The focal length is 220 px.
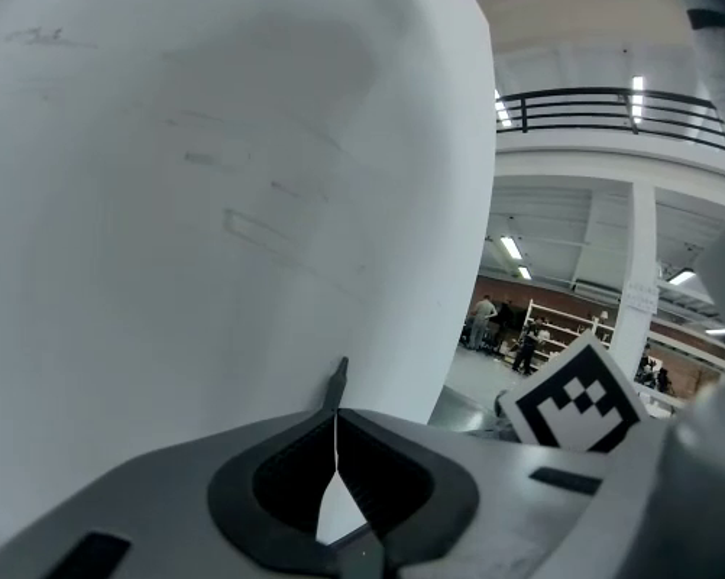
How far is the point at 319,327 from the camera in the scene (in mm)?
250

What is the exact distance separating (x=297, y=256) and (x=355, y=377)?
0.661ft

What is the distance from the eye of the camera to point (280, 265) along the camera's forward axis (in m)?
0.203

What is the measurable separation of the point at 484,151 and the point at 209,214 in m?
0.622

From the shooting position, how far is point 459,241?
0.448 meters

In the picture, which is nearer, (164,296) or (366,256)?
(164,296)

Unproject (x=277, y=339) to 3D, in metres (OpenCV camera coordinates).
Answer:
(-0.090, 0.053, 0.215)

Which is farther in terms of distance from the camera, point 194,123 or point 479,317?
point 479,317

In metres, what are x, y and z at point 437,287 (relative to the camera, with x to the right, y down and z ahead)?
(0.147, -0.005, 0.419)

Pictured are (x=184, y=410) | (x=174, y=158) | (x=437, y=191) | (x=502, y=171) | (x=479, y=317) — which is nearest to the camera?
(x=174, y=158)

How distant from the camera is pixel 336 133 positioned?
0.212 meters

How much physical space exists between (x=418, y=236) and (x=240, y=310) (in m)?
0.281

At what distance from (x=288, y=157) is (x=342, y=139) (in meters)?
0.071

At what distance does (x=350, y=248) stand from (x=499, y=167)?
267.3 centimetres

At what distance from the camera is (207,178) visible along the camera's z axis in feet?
0.463

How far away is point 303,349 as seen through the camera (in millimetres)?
241

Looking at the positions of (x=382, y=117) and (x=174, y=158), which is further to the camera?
(x=382, y=117)

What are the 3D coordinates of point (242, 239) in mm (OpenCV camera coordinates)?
(-105, -46, 173)

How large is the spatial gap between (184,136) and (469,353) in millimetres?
6369

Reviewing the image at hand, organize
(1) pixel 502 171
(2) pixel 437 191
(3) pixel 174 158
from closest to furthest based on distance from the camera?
(3) pixel 174 158, (2) pixel 437 191, (1) pixel 502 171

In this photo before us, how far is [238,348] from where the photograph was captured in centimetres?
18.8

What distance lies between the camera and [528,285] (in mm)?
5704

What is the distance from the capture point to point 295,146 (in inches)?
7.31
